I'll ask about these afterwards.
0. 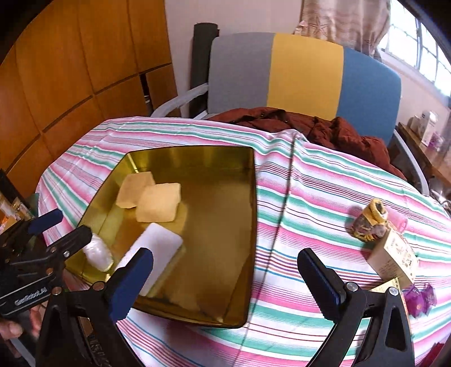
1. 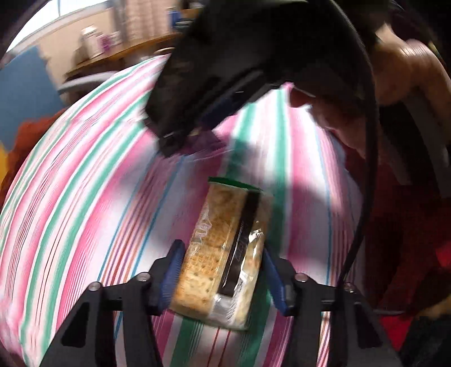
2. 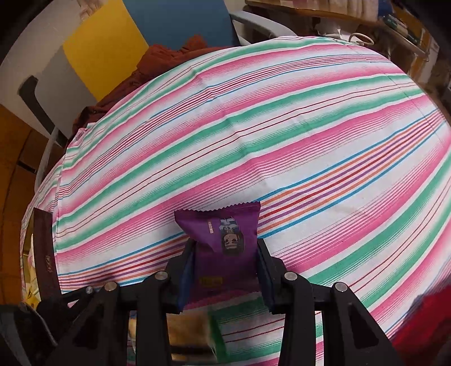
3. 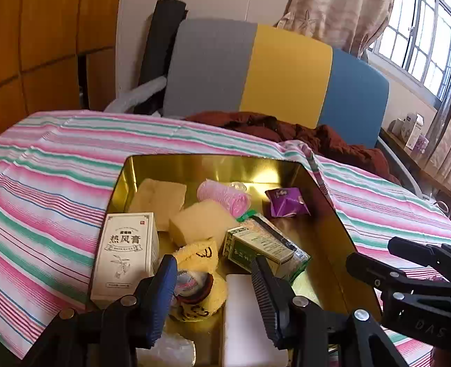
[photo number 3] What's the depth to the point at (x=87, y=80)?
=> roughly 90.0 cm
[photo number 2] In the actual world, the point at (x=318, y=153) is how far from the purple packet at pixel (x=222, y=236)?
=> roughly 12.2 cm
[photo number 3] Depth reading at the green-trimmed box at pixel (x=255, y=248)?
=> roughly 19.9 cm
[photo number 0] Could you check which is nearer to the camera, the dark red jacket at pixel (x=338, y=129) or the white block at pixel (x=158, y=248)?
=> the white block
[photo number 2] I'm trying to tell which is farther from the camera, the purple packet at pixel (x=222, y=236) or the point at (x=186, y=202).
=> the point at (x=186, y=202)
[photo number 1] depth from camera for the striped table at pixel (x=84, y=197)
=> roughly 14.7 cm
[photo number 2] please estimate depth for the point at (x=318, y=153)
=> roughly 14.8 cm
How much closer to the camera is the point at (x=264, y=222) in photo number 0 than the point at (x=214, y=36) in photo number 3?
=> 58.7 cm
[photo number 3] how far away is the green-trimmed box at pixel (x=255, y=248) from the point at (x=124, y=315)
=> roughly 15.5 cm
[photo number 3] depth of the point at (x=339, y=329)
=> roughly 5.9 cm
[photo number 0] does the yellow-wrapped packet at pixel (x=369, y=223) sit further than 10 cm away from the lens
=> yes
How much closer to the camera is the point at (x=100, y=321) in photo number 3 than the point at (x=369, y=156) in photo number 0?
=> 29.6 cm
